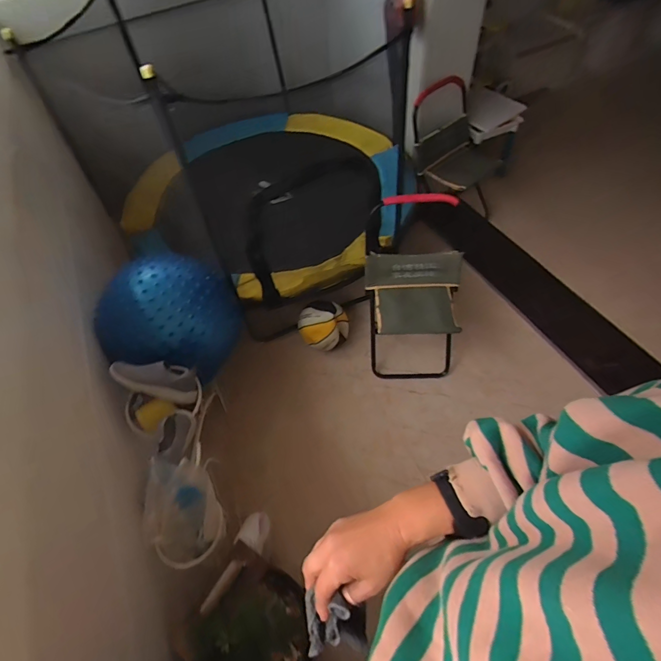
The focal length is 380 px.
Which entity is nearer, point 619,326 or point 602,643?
point 602,643

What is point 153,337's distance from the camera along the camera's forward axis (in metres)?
1.157

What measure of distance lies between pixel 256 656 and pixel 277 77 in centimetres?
228.0

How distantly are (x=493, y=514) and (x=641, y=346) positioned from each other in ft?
5.833

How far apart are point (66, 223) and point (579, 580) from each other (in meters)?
1.730

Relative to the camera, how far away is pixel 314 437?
1532mm

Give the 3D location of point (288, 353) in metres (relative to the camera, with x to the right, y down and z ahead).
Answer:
(-0.192, 0.106, 1.744)

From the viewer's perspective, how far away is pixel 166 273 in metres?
1.178

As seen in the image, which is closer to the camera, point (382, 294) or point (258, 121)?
point (382, 294)

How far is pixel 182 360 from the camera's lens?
1191 mm

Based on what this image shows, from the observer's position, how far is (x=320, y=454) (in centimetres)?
151.3

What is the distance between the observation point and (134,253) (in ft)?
5.446

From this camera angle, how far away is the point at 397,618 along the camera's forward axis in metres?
0.353

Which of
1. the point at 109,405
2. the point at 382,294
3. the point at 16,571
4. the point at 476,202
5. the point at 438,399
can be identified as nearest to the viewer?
the point at 16,571

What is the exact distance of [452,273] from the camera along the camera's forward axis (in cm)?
139.1

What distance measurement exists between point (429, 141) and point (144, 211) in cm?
128.5

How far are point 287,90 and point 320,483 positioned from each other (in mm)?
1899

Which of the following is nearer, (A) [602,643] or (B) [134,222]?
(A) [602,643]

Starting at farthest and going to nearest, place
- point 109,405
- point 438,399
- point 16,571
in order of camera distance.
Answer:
1. point 438,399
2. point 109,405
3. point 16,571

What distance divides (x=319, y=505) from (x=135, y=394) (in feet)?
2.646

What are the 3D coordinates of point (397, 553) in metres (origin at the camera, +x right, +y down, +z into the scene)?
(0.072, 0.241, 0.415)

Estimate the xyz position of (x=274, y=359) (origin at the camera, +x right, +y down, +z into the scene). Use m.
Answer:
(-0.255, 0.134, 1.759)

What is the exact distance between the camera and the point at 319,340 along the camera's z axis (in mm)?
1574
